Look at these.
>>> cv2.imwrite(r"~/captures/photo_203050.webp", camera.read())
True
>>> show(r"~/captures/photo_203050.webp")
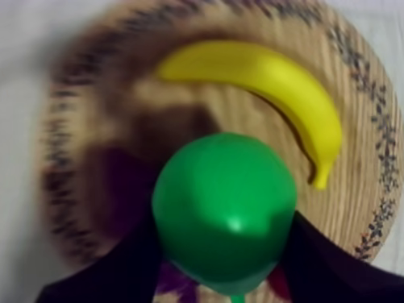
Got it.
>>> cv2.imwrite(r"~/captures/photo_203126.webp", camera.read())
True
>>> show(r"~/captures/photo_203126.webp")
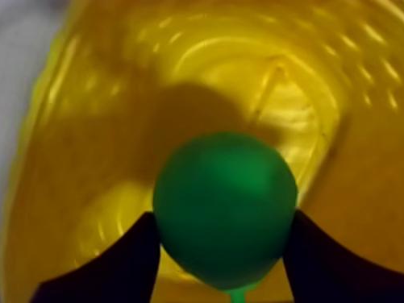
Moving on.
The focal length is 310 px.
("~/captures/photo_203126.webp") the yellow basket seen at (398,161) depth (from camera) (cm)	14.5
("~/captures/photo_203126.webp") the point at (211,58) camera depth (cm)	20.2
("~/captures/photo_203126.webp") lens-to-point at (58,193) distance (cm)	15.9
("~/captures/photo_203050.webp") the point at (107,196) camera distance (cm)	24.4
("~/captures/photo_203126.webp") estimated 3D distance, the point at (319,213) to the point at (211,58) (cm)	12.6
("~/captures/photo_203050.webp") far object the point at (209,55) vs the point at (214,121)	point at (214,121)
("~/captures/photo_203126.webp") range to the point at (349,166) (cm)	18.6
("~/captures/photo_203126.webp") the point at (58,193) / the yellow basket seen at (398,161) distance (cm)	18.7
